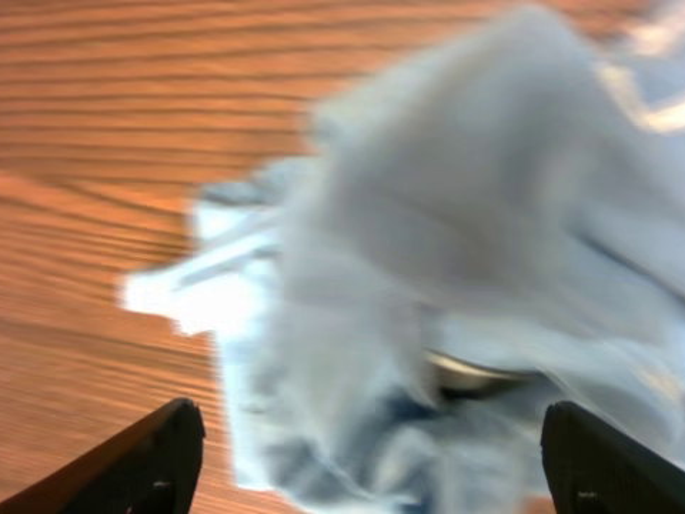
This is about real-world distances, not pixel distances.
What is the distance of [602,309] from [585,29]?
10.6 centimetres

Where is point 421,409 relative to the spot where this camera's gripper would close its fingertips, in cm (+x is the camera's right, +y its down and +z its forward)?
(2.8, 2.9, 9.8)

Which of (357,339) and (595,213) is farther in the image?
(357,339)

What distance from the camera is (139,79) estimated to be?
20.3 centimetres

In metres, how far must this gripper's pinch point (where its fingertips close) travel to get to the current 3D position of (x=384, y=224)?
0.11

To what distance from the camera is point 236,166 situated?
201 mm

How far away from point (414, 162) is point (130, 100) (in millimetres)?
126

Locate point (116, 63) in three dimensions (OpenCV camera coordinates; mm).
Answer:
(-97, -83, 204)

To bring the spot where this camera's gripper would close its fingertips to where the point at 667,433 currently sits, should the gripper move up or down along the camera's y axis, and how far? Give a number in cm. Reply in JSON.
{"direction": "down", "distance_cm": 3.4}

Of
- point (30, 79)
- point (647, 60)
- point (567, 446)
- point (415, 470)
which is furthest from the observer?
point (30, 79)

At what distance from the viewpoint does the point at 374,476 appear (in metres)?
0.20

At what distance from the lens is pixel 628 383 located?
172 millimetres

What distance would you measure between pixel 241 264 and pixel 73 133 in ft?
0.32

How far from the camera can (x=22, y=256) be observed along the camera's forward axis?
0.757 feet

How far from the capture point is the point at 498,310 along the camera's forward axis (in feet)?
0.60

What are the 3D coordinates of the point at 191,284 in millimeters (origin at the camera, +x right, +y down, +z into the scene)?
(-67, 13, 212)

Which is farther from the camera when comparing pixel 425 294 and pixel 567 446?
pixel 425 294

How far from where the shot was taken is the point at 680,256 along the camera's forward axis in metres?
0.17

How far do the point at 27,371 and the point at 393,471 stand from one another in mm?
189

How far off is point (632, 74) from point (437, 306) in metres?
0.11

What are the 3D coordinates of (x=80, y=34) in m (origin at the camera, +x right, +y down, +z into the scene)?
(-0.113, -0.096, 0.205)

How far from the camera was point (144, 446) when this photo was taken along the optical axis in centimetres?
7.4

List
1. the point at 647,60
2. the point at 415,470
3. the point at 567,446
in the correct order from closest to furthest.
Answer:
the point at 567,446 < the point at 647,60 < the point at 415,470

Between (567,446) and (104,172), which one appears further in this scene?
(104,172)

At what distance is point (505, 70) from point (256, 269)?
129 millimetres

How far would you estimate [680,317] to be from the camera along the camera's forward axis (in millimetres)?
169

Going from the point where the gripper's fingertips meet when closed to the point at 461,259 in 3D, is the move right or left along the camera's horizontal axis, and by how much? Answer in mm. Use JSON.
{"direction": "right", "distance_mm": 43}
